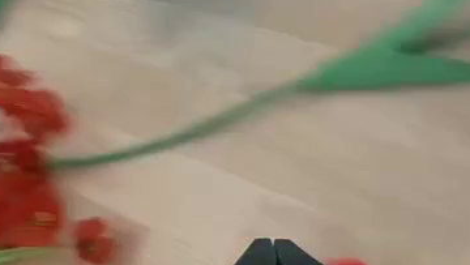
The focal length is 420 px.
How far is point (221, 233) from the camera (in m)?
0.23
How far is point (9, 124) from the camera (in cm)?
28.3
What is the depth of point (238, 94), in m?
0.25
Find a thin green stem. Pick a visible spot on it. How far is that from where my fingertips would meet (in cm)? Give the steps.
Where the fingertips would meet: pixel (276, 252), depth ≈ 10.9 cm
Thin green stem: pixel (221, 120), depth ≈ 24.8 cm
Ahead = object depth - fingertip depth = 24.8 - 10.9 = 13.9 cm
Right of the fingertips ≈ -1.9 cm
Down from the fingertips ≈ -5.4 cm
Distance = sqrt(ahead^2 + right^2 + down^2) = sqrt(13.9^2 + (-1.9)^2 + (-5.4)^2) = 15.0 cm
